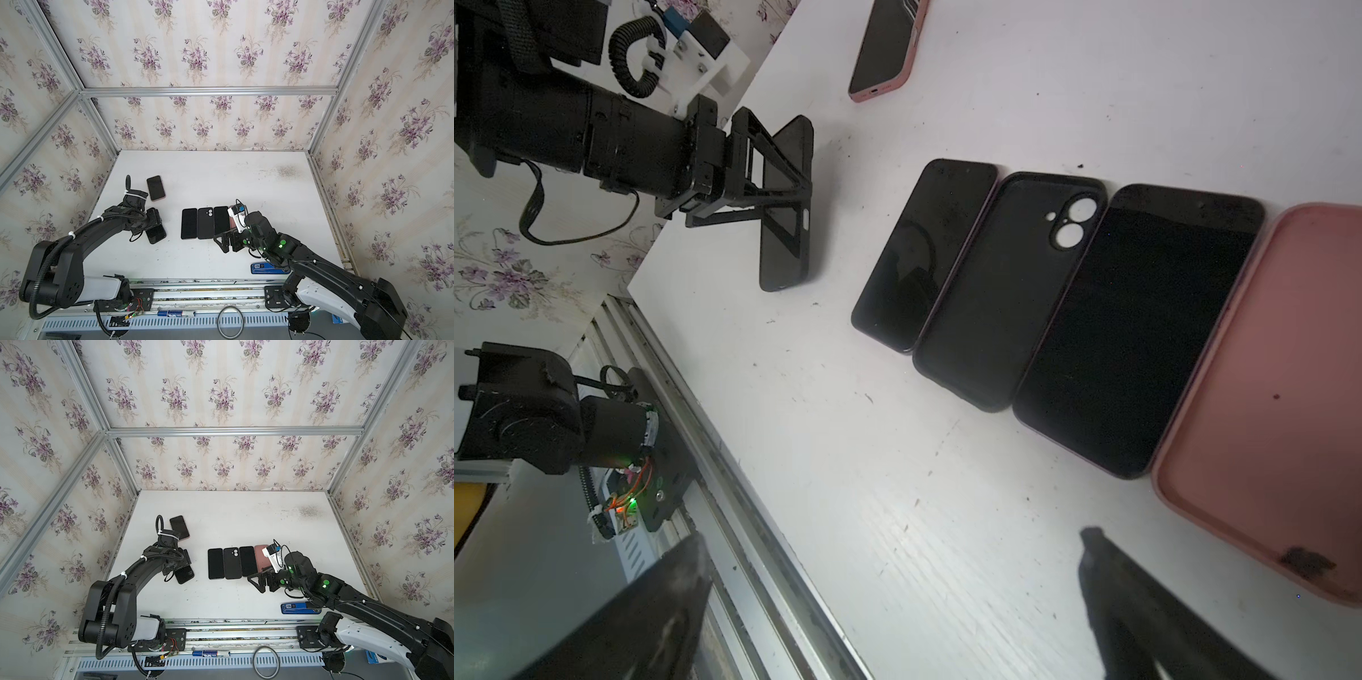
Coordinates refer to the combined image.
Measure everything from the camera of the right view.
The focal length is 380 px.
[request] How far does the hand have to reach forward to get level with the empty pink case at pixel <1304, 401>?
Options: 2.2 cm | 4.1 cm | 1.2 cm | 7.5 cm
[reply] 7.5 cm
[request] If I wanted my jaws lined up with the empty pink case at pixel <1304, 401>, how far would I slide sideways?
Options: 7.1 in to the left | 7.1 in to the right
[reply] 7.1 in to the right
